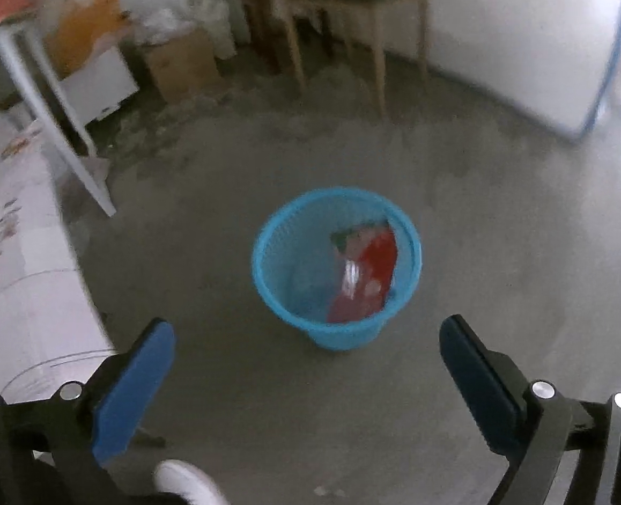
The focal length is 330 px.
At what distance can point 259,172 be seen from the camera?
92.1 cm

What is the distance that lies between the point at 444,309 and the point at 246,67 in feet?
4.35

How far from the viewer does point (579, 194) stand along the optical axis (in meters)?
0.73

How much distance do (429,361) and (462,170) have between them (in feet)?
1.77

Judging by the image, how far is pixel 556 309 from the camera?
1.907 ft

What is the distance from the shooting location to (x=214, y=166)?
967 mm

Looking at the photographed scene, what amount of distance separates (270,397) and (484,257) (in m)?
0.55

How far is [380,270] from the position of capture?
52.2 cm

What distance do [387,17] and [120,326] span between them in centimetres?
142.8

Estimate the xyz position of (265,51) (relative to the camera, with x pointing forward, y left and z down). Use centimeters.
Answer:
(117.1, 18.4, -82.2)

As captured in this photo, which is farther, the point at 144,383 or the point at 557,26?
the point at 557,26

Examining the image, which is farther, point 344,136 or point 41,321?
point 344,136

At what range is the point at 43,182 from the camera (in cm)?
31.4

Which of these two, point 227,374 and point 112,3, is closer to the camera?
point 227,374

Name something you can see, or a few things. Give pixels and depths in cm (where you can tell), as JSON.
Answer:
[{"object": "red snack wrapper", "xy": [369, 276], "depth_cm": 52.7}, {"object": "wooden chair", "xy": [353, 2], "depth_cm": 69.8}, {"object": "white table", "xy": [31, 93]}, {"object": "blue mesh waste basket", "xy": [278, 276]}, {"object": "cardboard box", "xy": [184, 61], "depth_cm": 114.7}]

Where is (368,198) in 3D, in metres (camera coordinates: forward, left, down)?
(0.532, -0.095, -0.087)

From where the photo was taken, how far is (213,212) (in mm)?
859

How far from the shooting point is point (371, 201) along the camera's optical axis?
0.53 metres
